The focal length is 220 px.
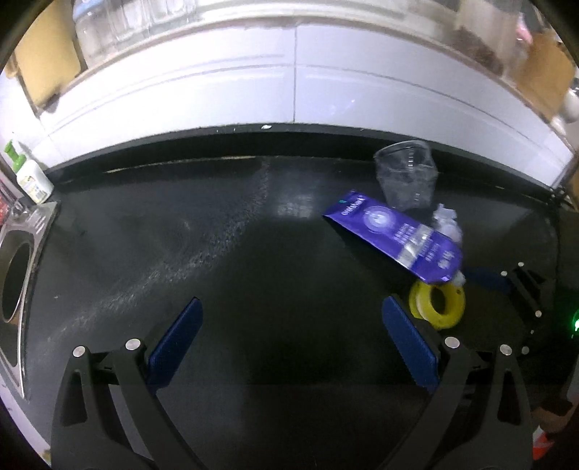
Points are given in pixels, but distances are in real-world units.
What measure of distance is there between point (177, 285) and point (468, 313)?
0.949ft

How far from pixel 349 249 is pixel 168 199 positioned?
0.207m

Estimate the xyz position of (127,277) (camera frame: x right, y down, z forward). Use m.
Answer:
(-0.169, 0.043, 0.183)

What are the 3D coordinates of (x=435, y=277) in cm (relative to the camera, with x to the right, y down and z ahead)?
(11.7, 3.4, 15.0)

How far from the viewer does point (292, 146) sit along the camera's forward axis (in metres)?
0.248

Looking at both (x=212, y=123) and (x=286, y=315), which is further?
(x=212, y=123)

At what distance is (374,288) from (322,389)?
0.320ft

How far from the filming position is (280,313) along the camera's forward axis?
0.567 ft

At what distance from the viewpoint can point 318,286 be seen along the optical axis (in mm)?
185

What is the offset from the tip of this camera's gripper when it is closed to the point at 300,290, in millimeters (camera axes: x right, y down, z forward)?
(9, 12, 52)

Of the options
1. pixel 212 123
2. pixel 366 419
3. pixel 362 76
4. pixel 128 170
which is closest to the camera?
pixel 366 419

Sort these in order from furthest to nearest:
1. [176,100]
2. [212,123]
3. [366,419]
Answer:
[212,123], [176,100], [366,419]

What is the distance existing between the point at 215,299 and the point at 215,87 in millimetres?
215

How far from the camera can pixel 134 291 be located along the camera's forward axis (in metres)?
0.176

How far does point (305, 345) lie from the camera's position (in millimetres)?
160

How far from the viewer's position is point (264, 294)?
0.592 ft

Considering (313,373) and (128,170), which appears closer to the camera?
(313,373)

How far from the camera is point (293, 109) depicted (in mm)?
221

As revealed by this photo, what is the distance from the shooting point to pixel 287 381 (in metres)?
0.145

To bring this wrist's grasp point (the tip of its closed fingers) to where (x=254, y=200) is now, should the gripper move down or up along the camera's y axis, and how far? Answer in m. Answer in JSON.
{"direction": "up", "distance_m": 0.072}

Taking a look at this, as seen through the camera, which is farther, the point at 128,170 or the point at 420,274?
the point at 128,170

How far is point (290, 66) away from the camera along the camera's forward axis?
0.174 meters

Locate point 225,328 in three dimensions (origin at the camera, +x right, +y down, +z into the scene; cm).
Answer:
(-5.3, 7.6, 16.6)

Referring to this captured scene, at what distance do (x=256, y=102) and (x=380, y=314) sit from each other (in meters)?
0.246

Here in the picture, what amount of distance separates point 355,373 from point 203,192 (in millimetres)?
234

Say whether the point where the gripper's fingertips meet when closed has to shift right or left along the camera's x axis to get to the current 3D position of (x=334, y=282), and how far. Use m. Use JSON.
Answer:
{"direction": "right", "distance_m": 0.038}

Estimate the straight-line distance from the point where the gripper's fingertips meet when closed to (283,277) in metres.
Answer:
0.058
